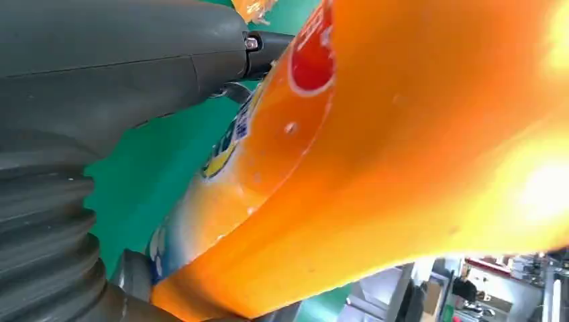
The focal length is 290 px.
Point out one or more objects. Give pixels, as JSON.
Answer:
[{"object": "bottle", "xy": [402, 154]}]

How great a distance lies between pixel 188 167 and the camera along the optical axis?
327 mm

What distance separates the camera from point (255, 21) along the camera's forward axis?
1.165 feet

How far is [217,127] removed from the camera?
0.346 meters
